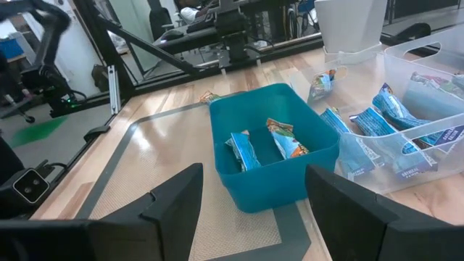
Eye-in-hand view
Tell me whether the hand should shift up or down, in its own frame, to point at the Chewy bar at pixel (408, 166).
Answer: down
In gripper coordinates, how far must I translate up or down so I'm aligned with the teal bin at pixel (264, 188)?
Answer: 0.080 m down
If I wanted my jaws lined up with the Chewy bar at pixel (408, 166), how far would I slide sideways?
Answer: 0.158 m right
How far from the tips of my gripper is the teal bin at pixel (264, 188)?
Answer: 0.135 m
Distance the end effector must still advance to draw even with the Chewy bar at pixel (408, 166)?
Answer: 0.102 m
